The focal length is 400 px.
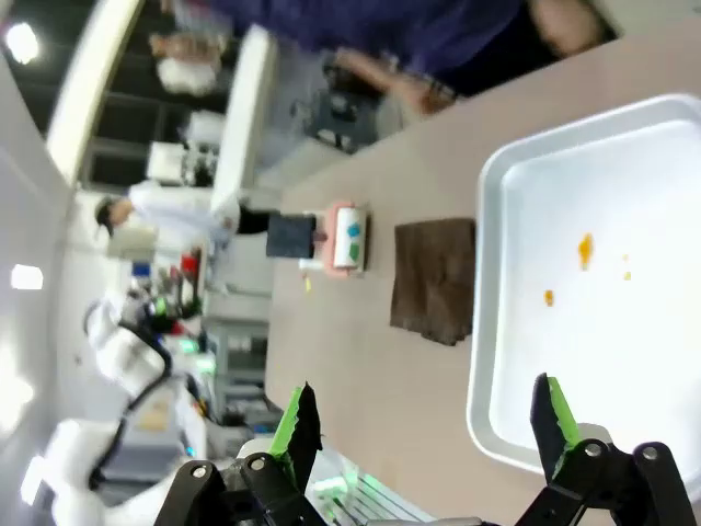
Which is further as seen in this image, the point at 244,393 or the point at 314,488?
the point at 244,393

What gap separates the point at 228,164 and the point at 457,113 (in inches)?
62.92

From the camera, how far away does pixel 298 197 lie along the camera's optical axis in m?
1.003

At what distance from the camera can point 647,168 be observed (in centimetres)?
28.9

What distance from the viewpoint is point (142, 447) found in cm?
444.2

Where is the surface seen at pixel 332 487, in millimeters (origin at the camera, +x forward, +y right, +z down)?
(873, -29, 510)

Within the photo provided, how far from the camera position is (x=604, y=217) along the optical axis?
13.07 inches

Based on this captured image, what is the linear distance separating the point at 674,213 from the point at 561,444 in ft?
1.021

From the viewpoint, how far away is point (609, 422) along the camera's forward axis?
0.299m

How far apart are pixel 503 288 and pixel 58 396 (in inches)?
233.87

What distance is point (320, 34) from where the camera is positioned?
51.0 cm

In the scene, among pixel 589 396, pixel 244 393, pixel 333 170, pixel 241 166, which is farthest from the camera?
pixel 244 393

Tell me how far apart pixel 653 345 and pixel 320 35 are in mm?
567

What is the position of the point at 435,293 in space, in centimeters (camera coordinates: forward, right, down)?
(51.9, 12.0, 2.3)

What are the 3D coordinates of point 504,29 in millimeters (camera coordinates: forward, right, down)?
(465, 228, -352)

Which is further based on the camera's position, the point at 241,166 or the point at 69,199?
the point at 69,199

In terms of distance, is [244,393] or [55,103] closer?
[244,393]

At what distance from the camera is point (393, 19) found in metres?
0.469

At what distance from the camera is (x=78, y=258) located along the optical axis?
14.997 ft

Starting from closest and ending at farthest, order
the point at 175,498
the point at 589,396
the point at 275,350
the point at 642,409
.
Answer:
the point at 175,498 < the point at 642,409 < the point at 589,396 < the point at 275,350

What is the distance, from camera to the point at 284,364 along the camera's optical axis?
96.3cm

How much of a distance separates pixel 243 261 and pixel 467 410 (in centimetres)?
343.5

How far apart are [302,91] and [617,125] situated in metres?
2.480
